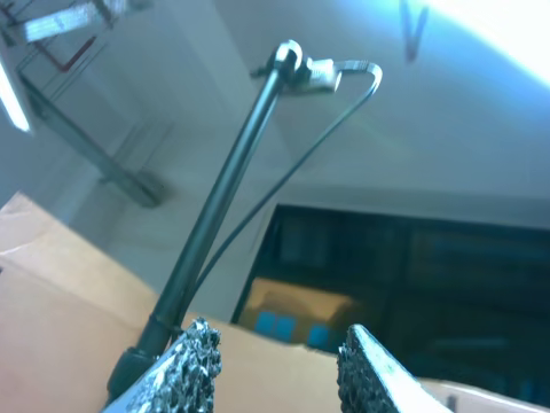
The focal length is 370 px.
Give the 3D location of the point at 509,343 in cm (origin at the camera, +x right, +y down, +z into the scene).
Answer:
(158.6, 92.6, 245.1)

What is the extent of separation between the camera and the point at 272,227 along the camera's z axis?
382.5 centimetres

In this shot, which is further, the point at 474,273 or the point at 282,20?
the point at 474,273

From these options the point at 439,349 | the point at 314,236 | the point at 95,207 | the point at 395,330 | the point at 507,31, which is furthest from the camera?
the point at 95,207

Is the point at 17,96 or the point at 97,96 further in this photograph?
the point at 97,96

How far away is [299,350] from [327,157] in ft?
7.20

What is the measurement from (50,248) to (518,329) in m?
2.79

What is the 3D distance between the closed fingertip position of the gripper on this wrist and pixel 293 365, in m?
1.04

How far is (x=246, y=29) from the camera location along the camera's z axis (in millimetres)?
2464

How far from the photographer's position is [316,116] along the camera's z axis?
2.82 metres

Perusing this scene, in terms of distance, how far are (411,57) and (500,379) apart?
82.66 inches

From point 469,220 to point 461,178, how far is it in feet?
1.70

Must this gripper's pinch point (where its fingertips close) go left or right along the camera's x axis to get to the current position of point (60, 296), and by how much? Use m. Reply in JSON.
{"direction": "left", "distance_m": 0.611}

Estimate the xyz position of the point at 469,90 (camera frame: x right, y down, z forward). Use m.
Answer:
(1.069, -0.639, 1.998)

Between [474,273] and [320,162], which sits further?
[320,162]

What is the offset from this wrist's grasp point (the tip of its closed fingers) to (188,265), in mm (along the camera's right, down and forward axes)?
(-68, 11, 192)

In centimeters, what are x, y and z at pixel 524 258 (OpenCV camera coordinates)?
(184.7, 38.6, 268.0)

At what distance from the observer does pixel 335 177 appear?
3.23 m

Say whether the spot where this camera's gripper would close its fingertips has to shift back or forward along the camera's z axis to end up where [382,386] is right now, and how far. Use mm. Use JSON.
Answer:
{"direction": "back", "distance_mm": 31}

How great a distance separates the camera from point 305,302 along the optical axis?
3231 mm

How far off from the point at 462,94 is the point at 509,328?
1635 mm

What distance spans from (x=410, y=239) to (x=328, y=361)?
2365mm

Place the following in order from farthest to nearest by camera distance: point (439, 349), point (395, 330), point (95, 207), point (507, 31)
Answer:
point (95, 207) → point (395, 330) → point (439, 349) → point (507, 31)

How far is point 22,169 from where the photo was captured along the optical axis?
3.94 metres

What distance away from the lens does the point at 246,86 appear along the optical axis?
9.896 feet

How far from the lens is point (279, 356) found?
3.542 ft

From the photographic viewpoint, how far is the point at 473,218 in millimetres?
2854
